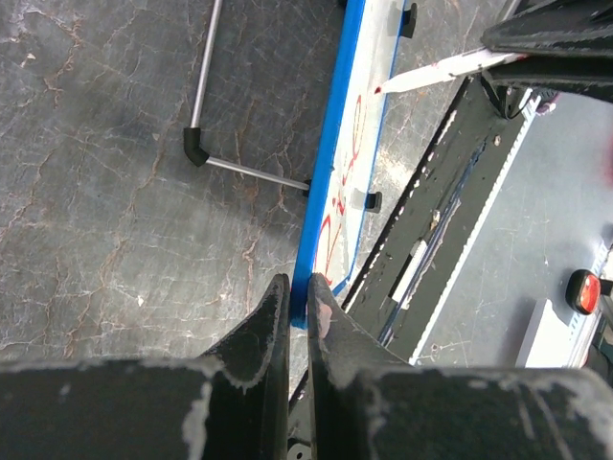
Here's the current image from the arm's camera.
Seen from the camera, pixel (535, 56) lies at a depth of 180 millimeters.
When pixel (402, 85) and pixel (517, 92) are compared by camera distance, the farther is pixel (517, 92).
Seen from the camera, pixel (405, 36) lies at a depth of 352 millimeters.
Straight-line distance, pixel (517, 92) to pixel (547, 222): 204 millimeters.
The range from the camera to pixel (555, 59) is 175 millimeters.
